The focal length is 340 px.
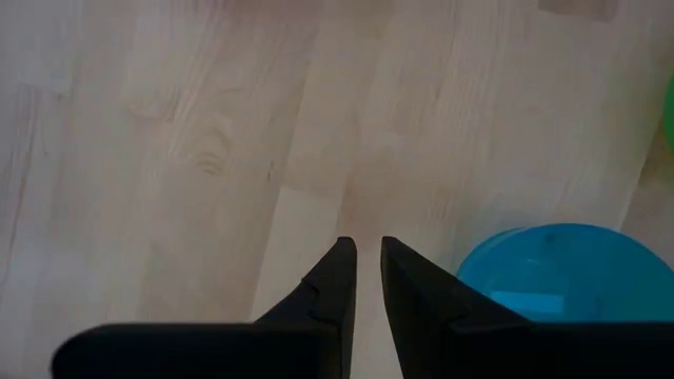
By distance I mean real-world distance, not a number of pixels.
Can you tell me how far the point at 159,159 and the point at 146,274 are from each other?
0.087m

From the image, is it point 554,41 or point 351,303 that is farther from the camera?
point 554,41

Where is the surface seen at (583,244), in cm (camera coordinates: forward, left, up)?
(21.3, -15.4, -3.3)

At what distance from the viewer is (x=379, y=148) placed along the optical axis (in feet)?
0.743

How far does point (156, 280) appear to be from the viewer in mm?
255

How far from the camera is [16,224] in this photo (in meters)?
0.266

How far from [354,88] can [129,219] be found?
192 mm

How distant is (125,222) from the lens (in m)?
0.254

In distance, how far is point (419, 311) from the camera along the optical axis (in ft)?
0.233

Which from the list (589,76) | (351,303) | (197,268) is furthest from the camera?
(197,268)

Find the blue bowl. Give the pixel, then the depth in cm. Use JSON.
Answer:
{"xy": [557, 267], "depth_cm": 21.6}

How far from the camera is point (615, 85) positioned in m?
0.205

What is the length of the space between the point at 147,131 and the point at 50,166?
8.8 cm

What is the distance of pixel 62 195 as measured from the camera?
25.9cm

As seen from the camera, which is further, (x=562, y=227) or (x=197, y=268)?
(x=197, y=268)

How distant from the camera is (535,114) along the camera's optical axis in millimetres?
212

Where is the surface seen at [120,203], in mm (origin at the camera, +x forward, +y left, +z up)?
(254, 164, -8)

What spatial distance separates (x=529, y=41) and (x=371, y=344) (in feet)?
0.734
